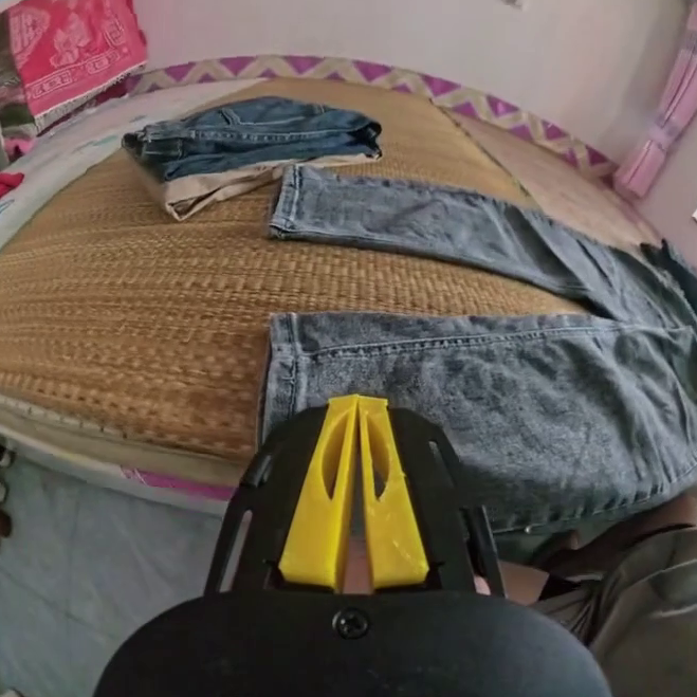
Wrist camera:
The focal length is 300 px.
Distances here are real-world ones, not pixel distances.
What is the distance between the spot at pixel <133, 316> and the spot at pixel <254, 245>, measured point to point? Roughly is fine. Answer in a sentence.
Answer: The segment joining the spot at pixel <133, 316> and the spot at pixel <254, 245> has a length of 168 mm.
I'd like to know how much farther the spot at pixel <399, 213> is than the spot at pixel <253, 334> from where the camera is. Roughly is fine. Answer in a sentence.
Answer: Subtracting the depth of the spot at pixel <253, 334> from that of the spot at pixel <399, 213> gives 182 mm.
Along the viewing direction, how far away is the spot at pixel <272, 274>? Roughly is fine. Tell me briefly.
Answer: The spot at pixel <272, 274> sits 333 mm from the camera.
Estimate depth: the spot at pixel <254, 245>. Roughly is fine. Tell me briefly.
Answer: The spot at pixel <254, 245> sits 363 mm from the camera.
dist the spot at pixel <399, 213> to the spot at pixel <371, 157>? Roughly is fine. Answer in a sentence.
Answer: The direct distance between the spot at pixel <399, 213> and the spot at pixel <371, 157> works out to 253 mm.
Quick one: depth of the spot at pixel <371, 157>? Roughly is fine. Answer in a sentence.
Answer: The distance from the camera to the spot at pixel <371, 157> is 599 mm.
